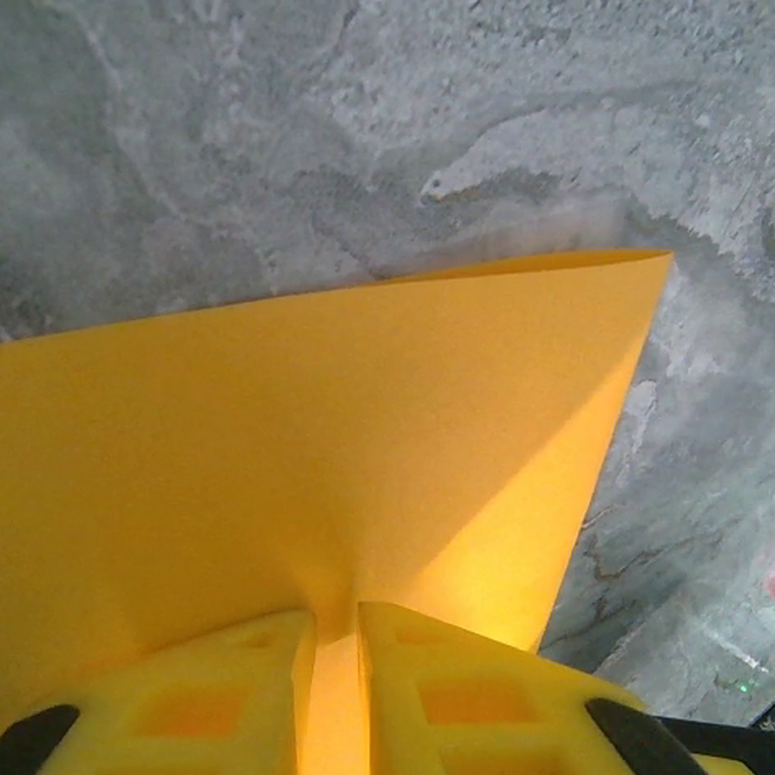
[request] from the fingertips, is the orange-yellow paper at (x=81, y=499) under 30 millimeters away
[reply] No.
